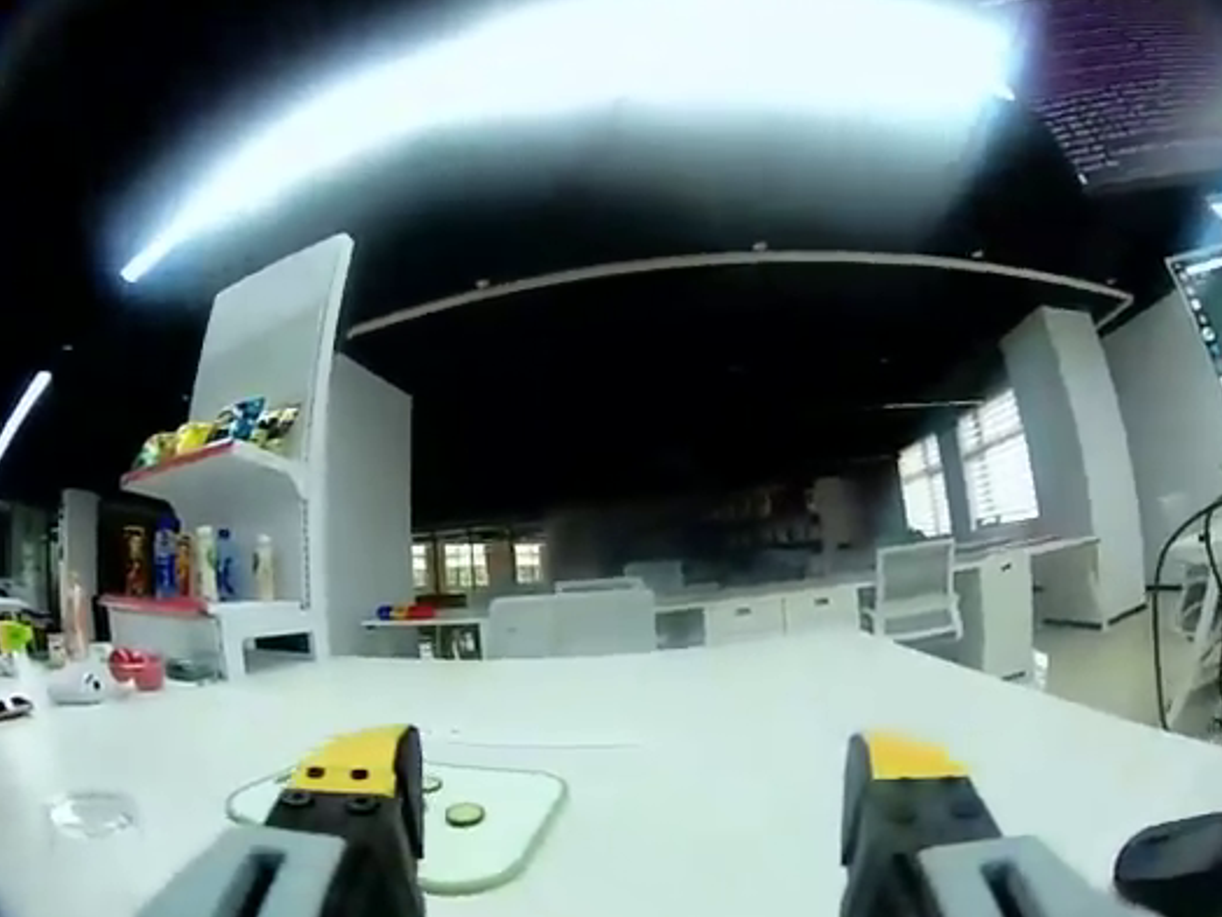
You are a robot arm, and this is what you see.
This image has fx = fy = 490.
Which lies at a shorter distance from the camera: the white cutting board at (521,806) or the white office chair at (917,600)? The white cutting board.
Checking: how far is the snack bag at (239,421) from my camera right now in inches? Approx. 36.0 inches.
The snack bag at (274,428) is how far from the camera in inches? Approx. 41.9 inches.
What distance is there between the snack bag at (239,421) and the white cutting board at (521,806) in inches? Approx. 45.8 inches.
